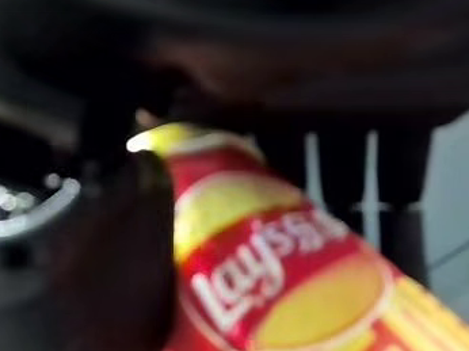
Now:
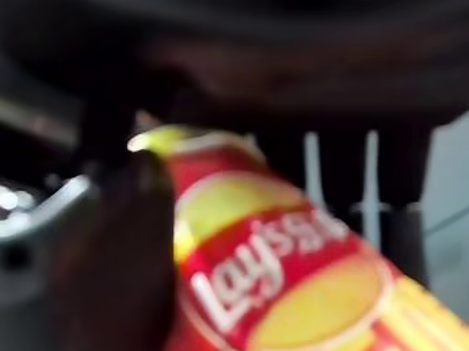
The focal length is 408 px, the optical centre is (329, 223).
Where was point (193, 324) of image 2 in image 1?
moved
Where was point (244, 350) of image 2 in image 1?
moved
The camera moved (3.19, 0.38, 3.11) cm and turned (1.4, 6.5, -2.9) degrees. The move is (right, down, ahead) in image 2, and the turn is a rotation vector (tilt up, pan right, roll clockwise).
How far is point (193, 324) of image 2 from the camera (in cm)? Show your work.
Same point in image 1: it moved, so can't triangulate
Estimated depth ~ 7.7 cm
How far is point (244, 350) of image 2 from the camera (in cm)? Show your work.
Same point in image 1: it moved, so can't triangulate
Estimated depth ~ 7.5 cm
